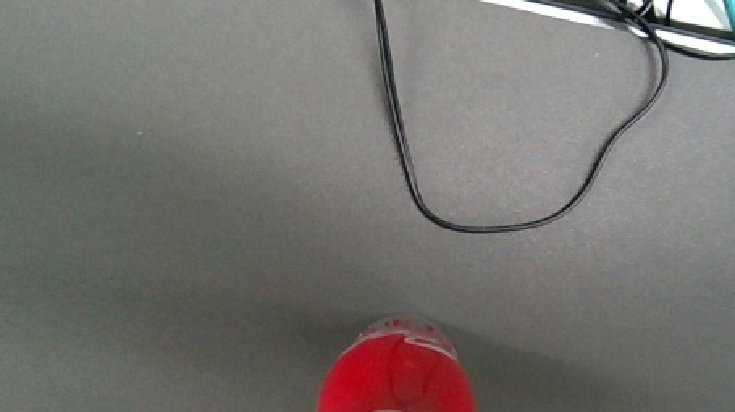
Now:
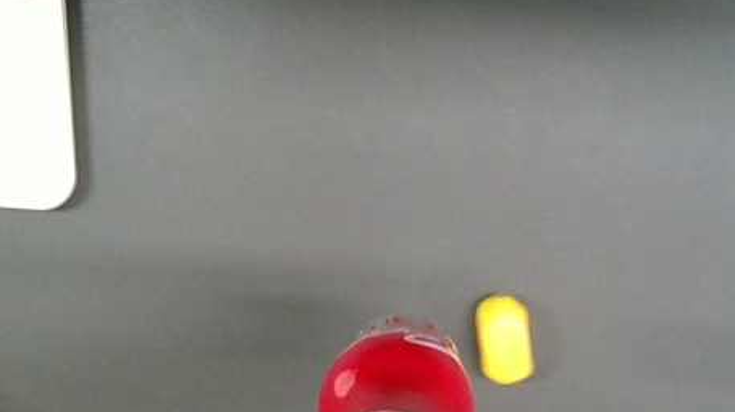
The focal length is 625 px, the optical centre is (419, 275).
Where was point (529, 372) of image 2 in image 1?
out of view
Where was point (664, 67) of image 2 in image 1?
out of view
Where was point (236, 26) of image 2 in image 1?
out of view
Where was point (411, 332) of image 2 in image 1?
moved
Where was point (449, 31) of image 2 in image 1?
[293, 405]
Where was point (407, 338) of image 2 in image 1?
moved
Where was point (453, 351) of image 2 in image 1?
moved
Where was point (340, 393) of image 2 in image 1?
moved
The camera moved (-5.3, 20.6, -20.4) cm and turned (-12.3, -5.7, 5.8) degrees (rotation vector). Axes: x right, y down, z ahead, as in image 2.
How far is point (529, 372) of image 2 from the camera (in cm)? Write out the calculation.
In image 1: out of view, so can't triangulate
Estimated depth ≈ 56.2 cm
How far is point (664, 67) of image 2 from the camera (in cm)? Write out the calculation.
In image 1: out of view, so can't triangulate
Estimated depth ≈ 52.2 cm
